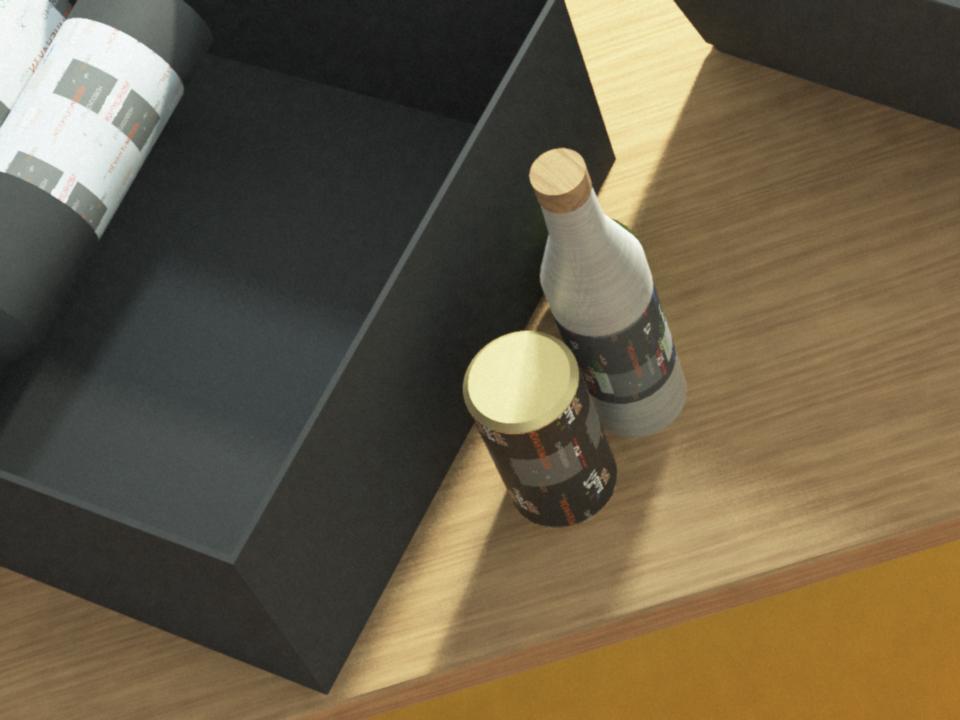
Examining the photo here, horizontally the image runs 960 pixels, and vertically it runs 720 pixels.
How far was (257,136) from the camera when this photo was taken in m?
1.617

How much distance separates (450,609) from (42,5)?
490mm

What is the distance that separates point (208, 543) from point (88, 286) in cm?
22.7

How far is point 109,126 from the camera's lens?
1486 millimetres

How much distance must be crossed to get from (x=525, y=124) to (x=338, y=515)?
260 millimetres

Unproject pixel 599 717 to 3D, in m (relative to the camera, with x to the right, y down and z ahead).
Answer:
(0.110, 0.330, 2.202)

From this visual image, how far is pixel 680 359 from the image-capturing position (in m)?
1.446

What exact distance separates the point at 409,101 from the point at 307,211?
10.2 cm

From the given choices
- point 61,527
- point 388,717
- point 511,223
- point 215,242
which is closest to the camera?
point 61,527

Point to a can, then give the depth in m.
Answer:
[541, 429], 1.307 m

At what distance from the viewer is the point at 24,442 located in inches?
60.17

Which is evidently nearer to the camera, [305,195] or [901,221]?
[901,221]

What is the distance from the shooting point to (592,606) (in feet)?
4.504

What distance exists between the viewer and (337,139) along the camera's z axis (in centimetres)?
159.8

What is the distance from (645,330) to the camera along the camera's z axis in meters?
1.343

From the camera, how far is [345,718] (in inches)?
54.93

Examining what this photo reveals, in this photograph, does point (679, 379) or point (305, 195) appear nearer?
point (679, 379)

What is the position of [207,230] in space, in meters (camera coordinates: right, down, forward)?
(-0.181, -0.086, 1.584)
